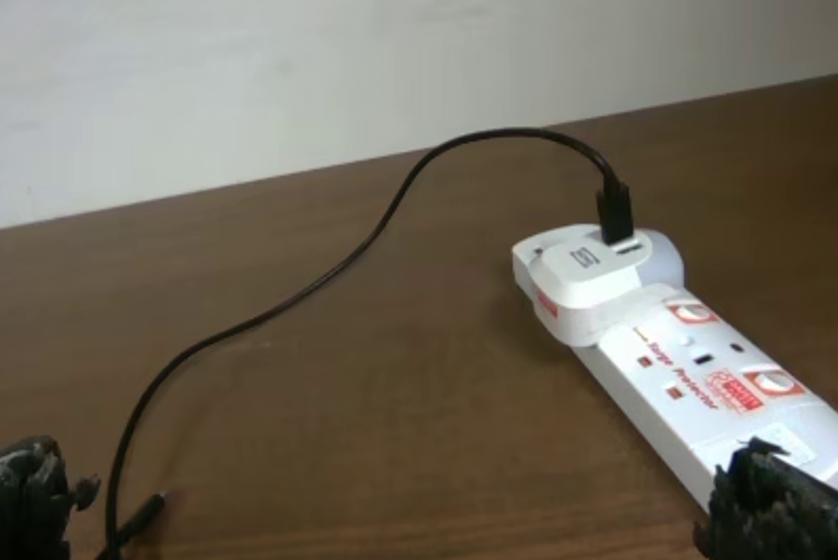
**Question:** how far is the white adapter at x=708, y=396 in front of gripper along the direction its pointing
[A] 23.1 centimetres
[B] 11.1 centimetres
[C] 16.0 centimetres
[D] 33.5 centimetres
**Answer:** [C] 16.0 centimetres

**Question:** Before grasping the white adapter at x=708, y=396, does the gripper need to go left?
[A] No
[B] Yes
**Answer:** [A] No

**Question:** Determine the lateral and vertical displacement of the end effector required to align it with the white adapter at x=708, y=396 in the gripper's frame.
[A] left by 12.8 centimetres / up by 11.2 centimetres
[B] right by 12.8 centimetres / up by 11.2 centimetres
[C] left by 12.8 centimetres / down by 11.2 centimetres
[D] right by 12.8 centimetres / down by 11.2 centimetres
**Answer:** [D] right by 12.8 centimetres / down by 11.2 centimetres

